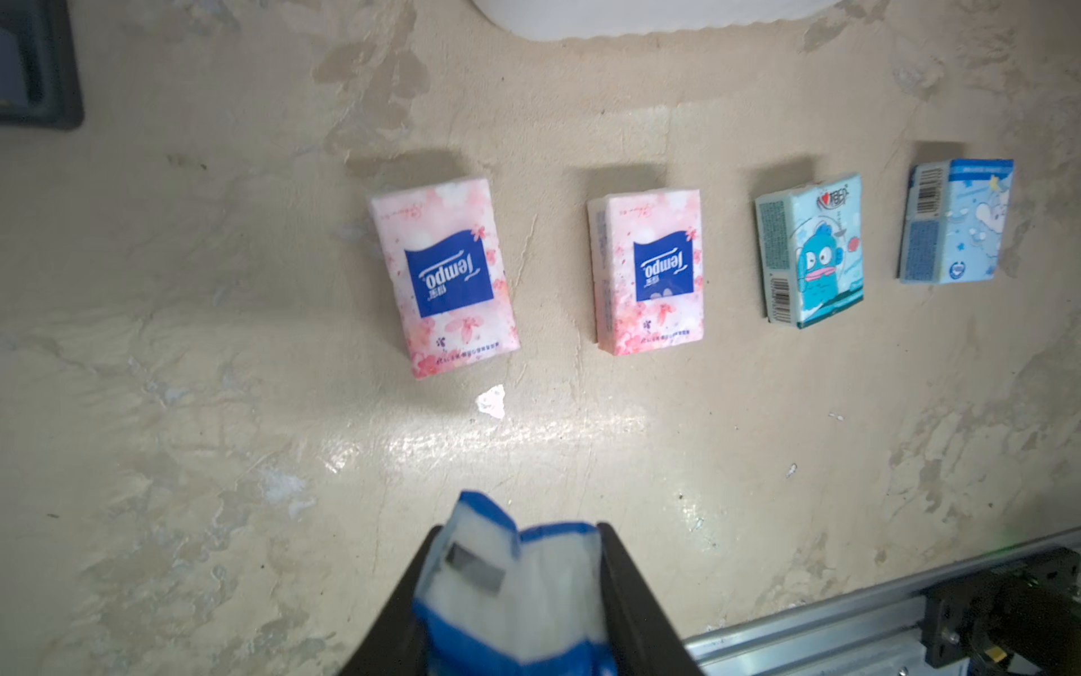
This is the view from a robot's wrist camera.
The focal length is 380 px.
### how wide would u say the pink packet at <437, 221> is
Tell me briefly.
The physical width of the pink packet at <437, 221> comes out to 1.8 inches.

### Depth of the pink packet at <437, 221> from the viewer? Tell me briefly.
In this image, the depth of the pink packet at <437, 221> is roughly 6.1 inches.

